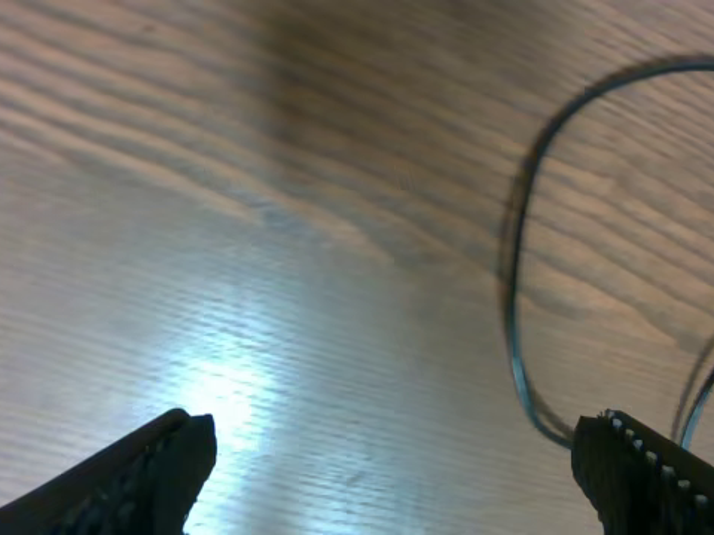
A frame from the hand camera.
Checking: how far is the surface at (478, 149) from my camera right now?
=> 21.5 centimetres
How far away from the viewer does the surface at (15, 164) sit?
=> 20.2 centimetres
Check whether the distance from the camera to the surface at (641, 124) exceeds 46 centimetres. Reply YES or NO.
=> NO
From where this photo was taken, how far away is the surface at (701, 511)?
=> 6.1 centimetres
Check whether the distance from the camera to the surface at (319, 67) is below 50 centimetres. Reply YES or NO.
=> YES
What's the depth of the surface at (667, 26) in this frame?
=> 21.2 centimetres
